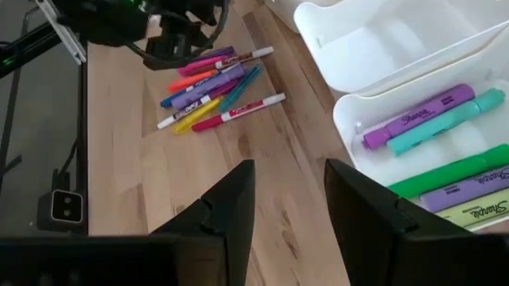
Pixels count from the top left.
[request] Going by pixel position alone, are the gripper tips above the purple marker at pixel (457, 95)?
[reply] no
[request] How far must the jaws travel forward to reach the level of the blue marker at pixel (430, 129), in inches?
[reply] 7.1 in
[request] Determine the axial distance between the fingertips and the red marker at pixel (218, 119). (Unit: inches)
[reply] 11.2 in
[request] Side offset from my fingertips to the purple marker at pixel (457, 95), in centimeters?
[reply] right 18.1 cm
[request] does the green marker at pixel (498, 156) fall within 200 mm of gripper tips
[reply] no
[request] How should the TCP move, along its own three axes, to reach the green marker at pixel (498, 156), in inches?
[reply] right 7.8 in, down 2.7 in and forward 5.6 in
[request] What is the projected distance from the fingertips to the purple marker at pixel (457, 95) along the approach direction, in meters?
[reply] 0.194 m
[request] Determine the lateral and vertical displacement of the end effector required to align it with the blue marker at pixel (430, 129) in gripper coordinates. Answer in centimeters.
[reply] right 15.3 cm and down 5.8 cm
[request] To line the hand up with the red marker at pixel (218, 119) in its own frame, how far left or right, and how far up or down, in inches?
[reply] left 2.9 in and down 3.5 in
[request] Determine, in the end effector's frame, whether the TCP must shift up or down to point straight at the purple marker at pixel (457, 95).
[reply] down
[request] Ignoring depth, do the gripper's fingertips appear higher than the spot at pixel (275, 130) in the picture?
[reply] no
